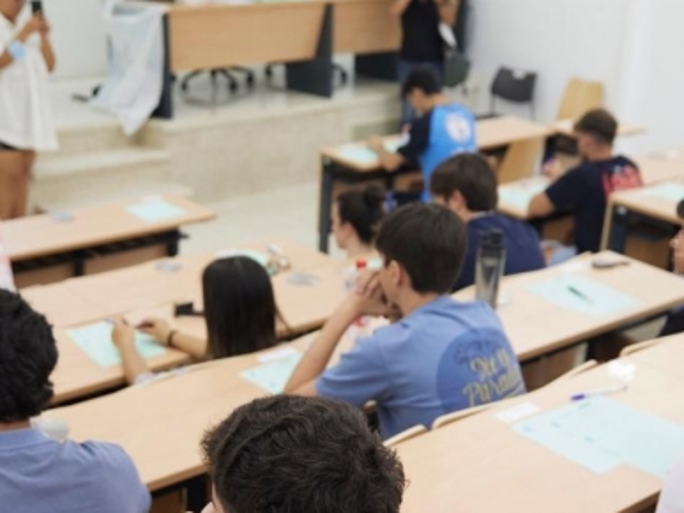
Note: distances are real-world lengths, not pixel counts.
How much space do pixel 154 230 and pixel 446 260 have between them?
7.48 feet

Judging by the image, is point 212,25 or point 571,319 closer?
point 571,319

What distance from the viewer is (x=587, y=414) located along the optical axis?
2674 millimetres

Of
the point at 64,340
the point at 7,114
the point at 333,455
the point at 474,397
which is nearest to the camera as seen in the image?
the point at 333,455

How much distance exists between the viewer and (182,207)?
481 cm

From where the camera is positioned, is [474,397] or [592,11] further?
[592,11]

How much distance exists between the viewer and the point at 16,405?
1.86m

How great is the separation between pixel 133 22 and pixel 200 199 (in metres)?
1.33

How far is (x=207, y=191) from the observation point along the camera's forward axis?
7.42 metres

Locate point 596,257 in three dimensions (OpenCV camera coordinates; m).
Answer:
(0.99, 0.00, 4.14)

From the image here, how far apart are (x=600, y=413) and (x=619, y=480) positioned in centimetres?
36

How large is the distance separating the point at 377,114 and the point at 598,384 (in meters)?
5.77

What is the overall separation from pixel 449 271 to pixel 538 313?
1032 millimetres

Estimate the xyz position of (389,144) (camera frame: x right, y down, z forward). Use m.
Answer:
(0.26, -0.63, 5.85)

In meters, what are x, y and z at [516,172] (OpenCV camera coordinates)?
(1.11, -0.53, 6.71)

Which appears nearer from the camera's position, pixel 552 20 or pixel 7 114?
pixel 7 114

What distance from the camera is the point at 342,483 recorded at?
1.25m

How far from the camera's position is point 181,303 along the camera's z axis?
11.7 ft

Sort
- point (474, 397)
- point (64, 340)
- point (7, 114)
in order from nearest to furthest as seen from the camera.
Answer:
point (474, 397)
point (64, 340)
point (7, 114)

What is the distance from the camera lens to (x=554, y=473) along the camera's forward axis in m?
2.36

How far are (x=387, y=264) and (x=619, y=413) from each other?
0.70 meters

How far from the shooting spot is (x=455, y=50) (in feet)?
28.5

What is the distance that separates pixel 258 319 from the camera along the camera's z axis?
3.11 meters
